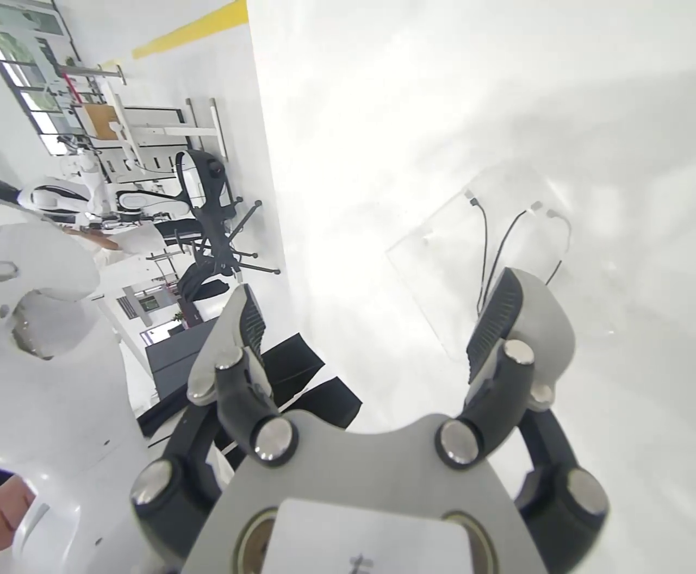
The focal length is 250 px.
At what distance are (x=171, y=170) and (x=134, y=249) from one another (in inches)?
37.46

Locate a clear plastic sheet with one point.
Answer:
[435,272]

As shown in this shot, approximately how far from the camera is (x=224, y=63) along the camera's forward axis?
1710 millimetres

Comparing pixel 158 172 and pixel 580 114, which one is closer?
pixel 580 114

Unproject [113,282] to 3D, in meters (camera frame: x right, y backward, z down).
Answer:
(-4.612, -4.373, 0.252)

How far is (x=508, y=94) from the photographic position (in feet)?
0.415

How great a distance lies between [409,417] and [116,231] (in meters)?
3.065

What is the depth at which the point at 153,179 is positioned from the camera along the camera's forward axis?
2532 millimetres

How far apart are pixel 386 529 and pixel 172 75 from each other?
375.6cm

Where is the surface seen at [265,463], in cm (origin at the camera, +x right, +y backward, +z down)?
(-2.3, -5.4, 4.3)

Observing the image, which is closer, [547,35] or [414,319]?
[547,35]

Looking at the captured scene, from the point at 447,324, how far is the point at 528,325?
131 mm

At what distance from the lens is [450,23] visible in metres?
0.135

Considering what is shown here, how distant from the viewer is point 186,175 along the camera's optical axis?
2.282m

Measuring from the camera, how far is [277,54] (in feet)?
0.814

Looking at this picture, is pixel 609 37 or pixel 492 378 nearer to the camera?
pixel 492 378

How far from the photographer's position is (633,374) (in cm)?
12.7

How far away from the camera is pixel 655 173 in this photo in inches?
3.95
